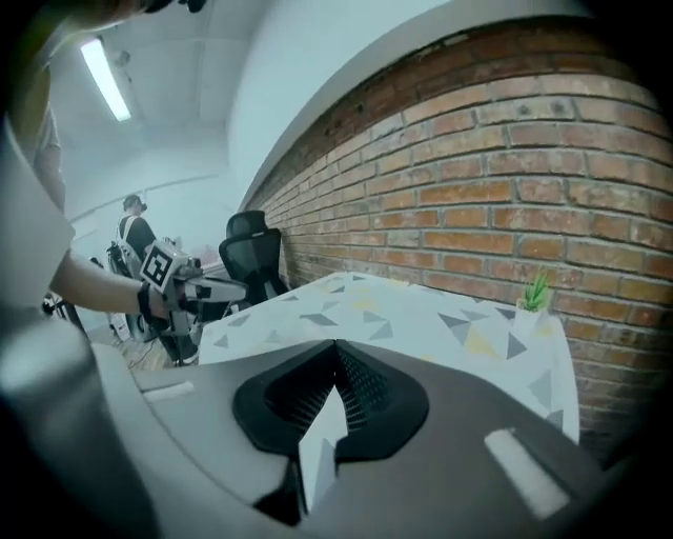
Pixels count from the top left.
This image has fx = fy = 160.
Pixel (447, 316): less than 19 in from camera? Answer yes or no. yes
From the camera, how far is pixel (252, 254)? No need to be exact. 40 in
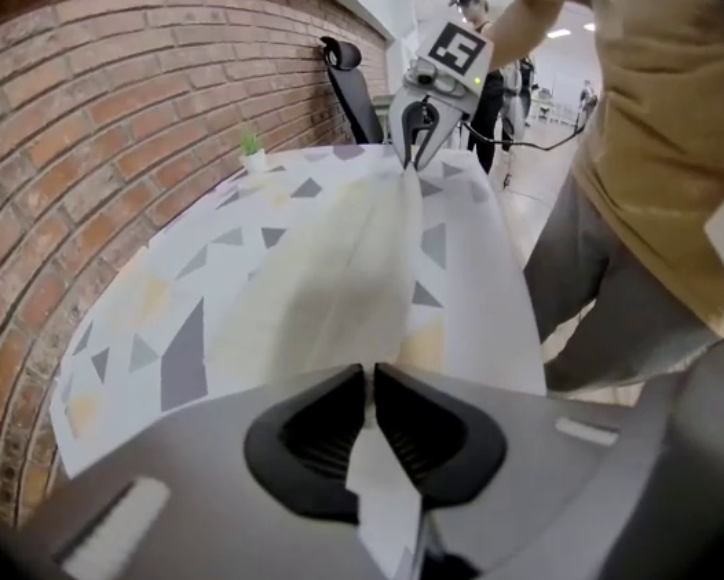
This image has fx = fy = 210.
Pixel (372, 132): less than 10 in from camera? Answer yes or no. no
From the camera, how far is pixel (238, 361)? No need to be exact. 6 in
